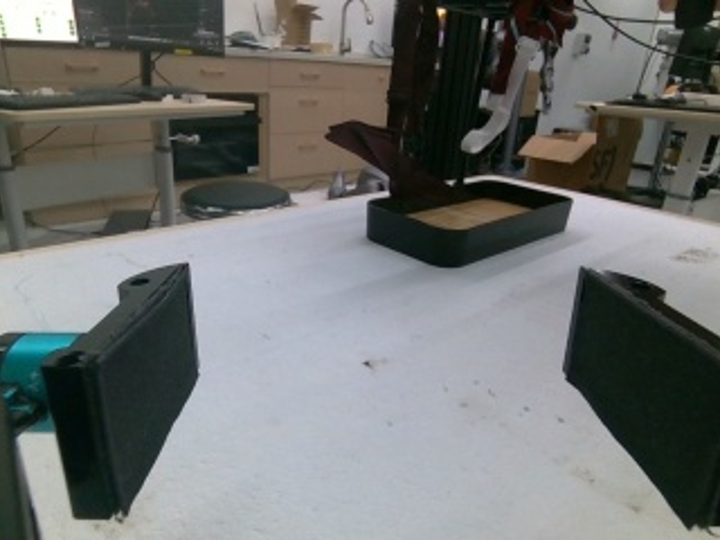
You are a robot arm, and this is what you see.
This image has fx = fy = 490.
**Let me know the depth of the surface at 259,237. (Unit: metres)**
0.409 m

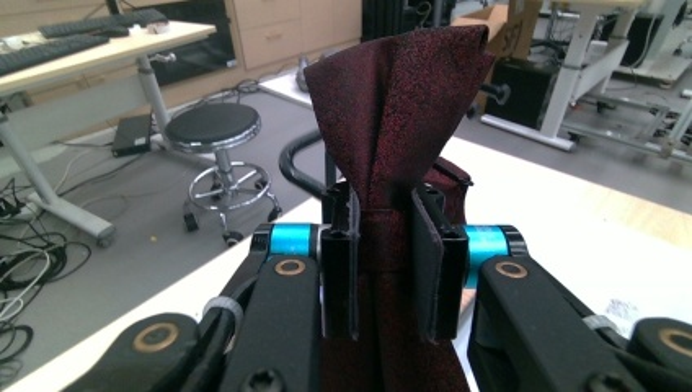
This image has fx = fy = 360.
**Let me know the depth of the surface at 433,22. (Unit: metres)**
3.119 m

